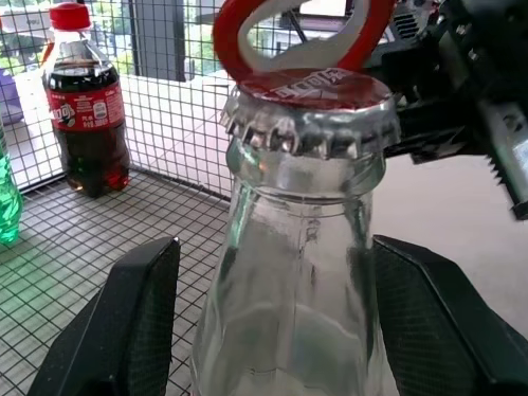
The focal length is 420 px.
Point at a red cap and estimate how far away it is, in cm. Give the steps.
Location: (70, 16)
Opposite edges: (50, 16), (88, 16)
Span in the image = 88 - 50 = 38 px
True span ≈ 2.8 cm
Depth = focal length · true span / span in the image = 420 · 2.8 / 38 = 30.9 cm
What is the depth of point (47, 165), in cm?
40.7
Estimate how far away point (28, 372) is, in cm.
22.3
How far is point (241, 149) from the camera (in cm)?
8.4
